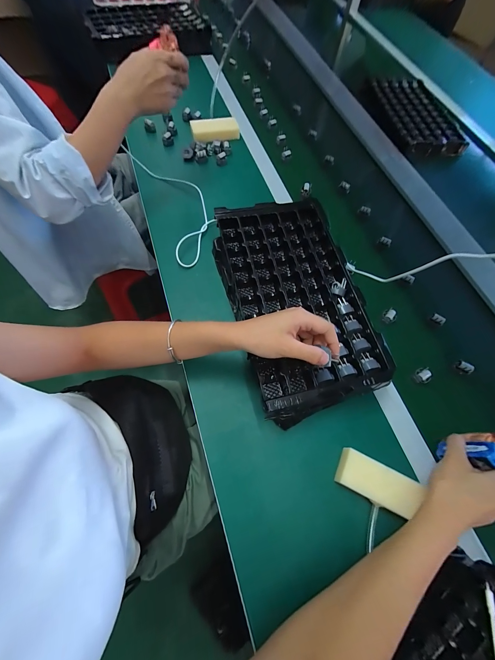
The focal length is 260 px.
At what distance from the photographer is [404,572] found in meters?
0.266

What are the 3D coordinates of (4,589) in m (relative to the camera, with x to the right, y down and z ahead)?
(-0.145, 0.155, 0.153)

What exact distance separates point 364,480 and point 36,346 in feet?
1.530

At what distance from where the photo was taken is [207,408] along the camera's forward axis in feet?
1.316

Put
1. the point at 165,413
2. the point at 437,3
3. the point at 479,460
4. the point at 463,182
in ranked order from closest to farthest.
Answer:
1. the point at 479,460
2. the point at 165,413
3. the point at 463,182
4. the point at 437,3

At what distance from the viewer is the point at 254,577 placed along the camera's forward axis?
318mm

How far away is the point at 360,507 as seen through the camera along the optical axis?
0.364 metres

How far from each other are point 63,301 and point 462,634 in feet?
3.045

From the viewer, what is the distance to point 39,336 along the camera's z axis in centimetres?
31.2

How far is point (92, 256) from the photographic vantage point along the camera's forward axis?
64.0 cm

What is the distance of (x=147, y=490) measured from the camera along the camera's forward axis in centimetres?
39.8

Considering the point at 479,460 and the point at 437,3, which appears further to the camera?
the point at 437,3

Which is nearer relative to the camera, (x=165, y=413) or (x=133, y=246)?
(x=165, y=413)

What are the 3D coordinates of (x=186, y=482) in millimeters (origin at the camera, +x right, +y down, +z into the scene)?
(-107, 269, 452)

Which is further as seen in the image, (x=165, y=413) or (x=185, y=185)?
(x=185, y=185)

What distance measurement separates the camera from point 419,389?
1.491 feet

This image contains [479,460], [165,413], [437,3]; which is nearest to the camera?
[479,460]

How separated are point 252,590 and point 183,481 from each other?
19.7 cm

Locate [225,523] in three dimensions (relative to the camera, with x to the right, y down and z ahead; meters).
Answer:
(-0.030, 0.267, 0.353)

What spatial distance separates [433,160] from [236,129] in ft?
1.906

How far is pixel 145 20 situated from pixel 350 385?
3.993 ft

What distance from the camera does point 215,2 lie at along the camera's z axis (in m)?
1.006

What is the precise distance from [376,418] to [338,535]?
6.74 inches
